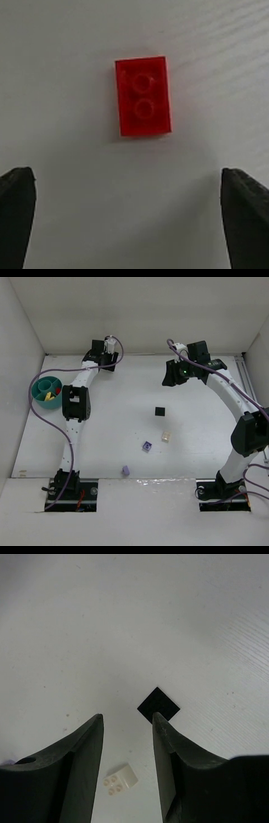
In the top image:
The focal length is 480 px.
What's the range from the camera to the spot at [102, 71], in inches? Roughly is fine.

6

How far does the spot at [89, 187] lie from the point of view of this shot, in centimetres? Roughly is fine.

16

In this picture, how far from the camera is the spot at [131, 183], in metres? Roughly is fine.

0.16

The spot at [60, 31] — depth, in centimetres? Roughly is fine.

16

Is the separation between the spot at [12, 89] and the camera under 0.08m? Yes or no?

No.

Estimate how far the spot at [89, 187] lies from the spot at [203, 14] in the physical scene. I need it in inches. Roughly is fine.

3

